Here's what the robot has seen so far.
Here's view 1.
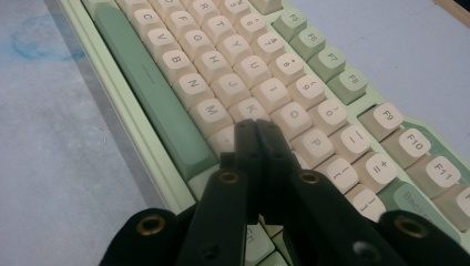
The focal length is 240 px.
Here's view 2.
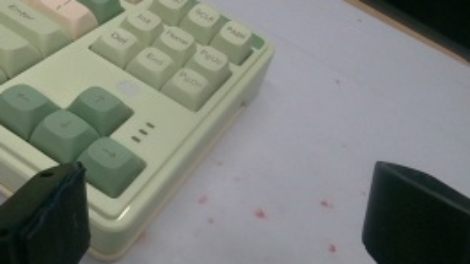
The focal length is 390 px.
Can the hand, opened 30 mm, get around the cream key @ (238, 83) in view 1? yes
